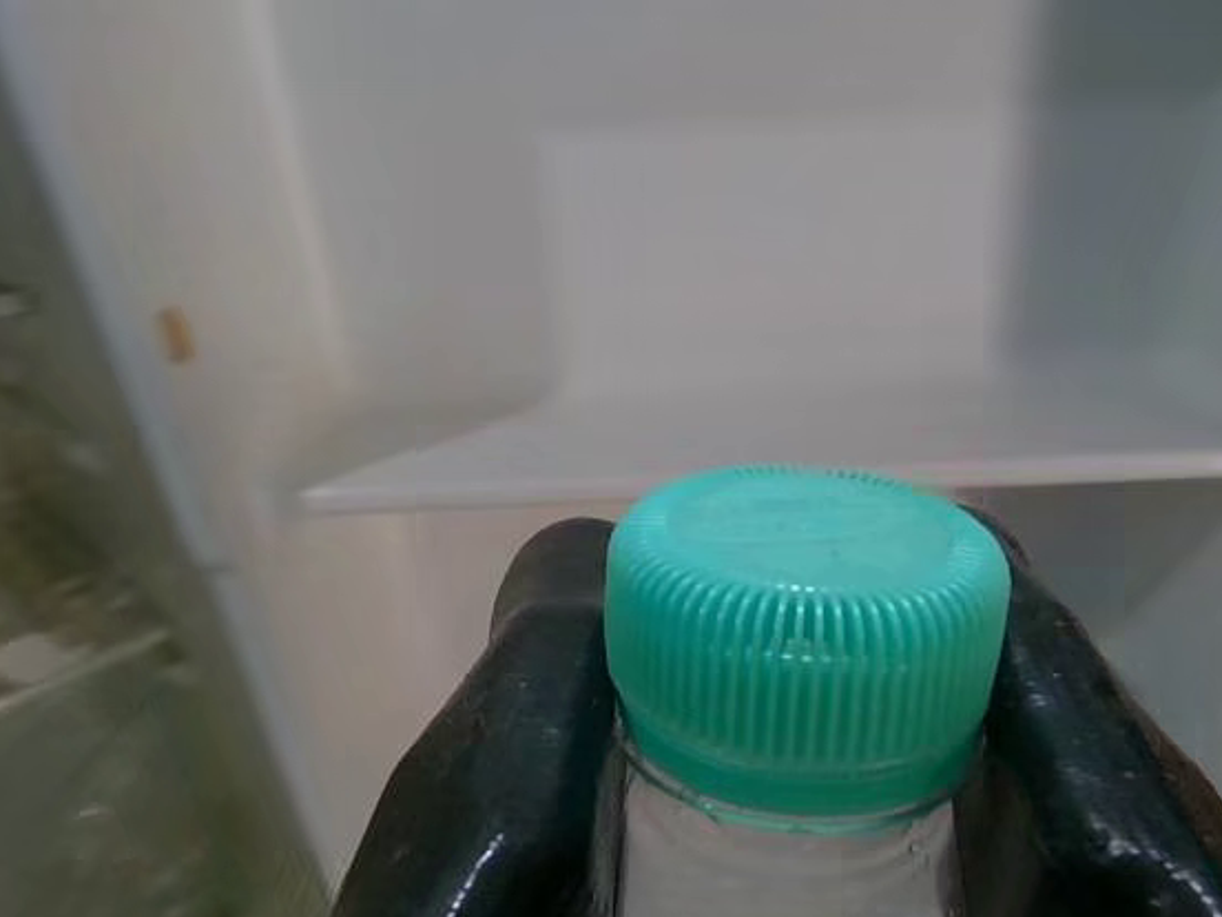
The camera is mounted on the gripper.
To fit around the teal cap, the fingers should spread 0.03 m.
